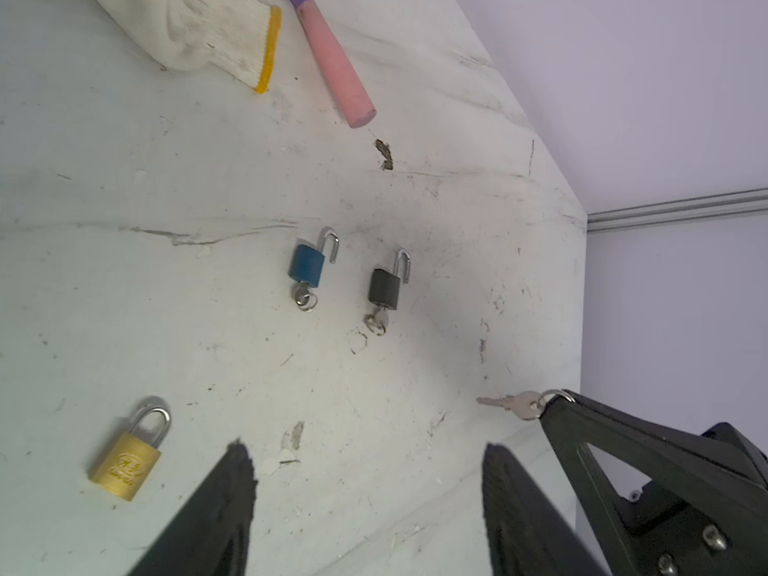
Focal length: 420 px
Would the small silver key at (x=518, y=401) need a longer hook than the blue padlock at (x=307, y=262) to pull it in to the camera?
A: no B: yes
Answer:
A
Is the dark padlock at (x=386, y=282)'s pixel column index in the image higher than the small silver key at (x=518, y=401)'s?
A: yes B: no
Answer:
B
If the image is turned a quarter turn counterclockwise, does the blue padlock at (x=307, y=262) end up lower or higher than the small silver key at (x=518, y=401)?
A: higher B: lower
Answer:
B
Rebuilding this photo as paper cutout layers, should the small silver key at (x=518, y=401) be placed behind the blue padlock at (x=307, y=262)?
A: yes B: no
Answer:
B
